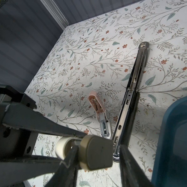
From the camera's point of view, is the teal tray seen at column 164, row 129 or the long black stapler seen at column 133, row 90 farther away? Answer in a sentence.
Out of the long black stapler seen at column 133, row 90 and the teal tray seen at column 164, row 129, the one further from the camera is the long black stapler.
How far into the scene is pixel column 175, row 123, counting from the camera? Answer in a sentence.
The image puts pixel column 175, row 123 at a depth of 18.0 centimetres.
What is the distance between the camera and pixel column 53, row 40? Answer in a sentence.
As far as I can tell, pixel column 53, row 40 is 73.7 centimetres from the camera.
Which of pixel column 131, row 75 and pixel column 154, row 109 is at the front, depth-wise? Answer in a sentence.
Of pixel column 131, row 75 and pixel column 154, row 109, nearest the camera position is pixel column 154, row 109.
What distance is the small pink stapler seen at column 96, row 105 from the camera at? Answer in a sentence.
From the lens, the small pink stapler seen at column 96, row 105 is about 25.5 centimetres away.
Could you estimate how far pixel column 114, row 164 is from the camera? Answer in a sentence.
The camera sees pixel column 114, row 164 at a depth of 21.7 centimetres.
